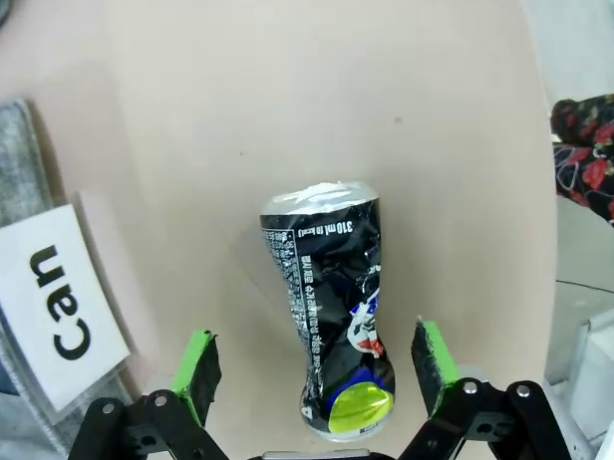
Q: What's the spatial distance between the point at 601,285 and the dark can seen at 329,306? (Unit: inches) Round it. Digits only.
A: 58
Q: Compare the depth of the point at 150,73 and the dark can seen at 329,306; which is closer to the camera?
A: dark can seen at 329,306
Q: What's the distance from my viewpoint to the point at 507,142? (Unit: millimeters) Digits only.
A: 180
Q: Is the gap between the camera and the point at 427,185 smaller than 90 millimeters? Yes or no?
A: no
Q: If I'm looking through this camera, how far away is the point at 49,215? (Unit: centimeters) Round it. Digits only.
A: 18
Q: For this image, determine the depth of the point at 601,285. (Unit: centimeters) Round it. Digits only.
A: 107
